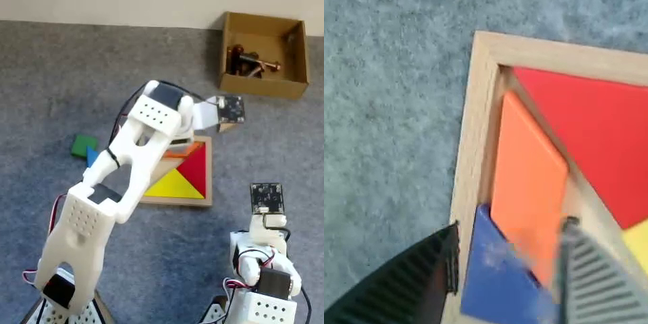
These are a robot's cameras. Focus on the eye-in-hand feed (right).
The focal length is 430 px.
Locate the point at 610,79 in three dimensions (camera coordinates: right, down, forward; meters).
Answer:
(0.039, -0.026, 0.137)

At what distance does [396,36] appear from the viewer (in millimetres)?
163

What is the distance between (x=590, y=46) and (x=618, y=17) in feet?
0.047

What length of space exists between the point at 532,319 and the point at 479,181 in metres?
0.058

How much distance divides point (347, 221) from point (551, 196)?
0.095m

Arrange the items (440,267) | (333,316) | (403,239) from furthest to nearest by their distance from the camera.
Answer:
(403,239), (440,267), (333,316)

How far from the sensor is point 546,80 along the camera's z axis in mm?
142

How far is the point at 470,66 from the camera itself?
157 millimetres

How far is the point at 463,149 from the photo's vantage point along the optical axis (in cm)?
15.7

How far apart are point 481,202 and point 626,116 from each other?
61mm

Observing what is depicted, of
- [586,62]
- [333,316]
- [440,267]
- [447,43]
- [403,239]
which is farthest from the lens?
[403,239]

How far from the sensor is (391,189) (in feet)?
0.590

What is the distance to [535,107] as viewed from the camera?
0.150 m

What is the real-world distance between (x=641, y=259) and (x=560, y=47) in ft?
0.254

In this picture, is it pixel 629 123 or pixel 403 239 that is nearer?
pixel 629 123

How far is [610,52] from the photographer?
0.443 ft

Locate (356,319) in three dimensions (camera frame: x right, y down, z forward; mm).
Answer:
(-27, 32, 87)

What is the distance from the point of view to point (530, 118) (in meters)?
0.149

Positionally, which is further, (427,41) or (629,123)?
(427,41)

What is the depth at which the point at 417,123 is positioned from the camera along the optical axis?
169 mm

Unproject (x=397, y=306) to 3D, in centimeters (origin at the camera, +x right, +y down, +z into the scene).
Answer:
(-1.9, 3.1, 9.3)

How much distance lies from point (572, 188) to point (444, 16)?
0.254 feet

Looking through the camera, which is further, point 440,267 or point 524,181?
point 524,181
